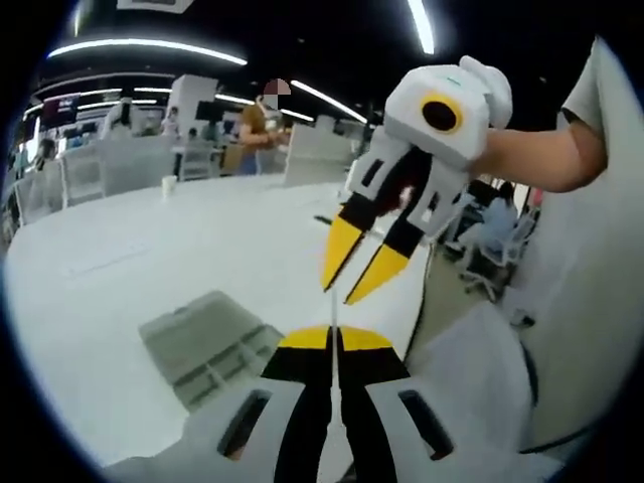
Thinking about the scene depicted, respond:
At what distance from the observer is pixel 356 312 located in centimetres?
39.0

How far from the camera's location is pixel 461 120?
97 mm

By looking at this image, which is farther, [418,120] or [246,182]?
[246,182]

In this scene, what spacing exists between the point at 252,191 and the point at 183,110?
4.418m

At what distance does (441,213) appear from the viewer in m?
0.135

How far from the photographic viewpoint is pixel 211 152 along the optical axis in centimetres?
232.2

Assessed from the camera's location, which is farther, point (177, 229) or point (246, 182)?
point (246, 182)

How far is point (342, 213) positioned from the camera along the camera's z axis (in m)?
0.146

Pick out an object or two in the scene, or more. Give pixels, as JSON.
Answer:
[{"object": "thin clear divider", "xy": [332, 307]}, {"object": "white counter", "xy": [121, 252]}]

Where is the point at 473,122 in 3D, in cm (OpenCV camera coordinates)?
(8.4, -6.7, 9.3)

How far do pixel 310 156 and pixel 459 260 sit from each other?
253.2 centimetres

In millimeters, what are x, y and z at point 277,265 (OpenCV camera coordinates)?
(-124, 69, 477)

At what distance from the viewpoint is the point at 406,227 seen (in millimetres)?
137

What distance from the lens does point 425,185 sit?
0.468ft

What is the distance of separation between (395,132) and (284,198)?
88.1cm

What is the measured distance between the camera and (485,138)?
0.103 m

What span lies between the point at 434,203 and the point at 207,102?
4031 millimetres

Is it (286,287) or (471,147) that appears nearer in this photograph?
(471,147)
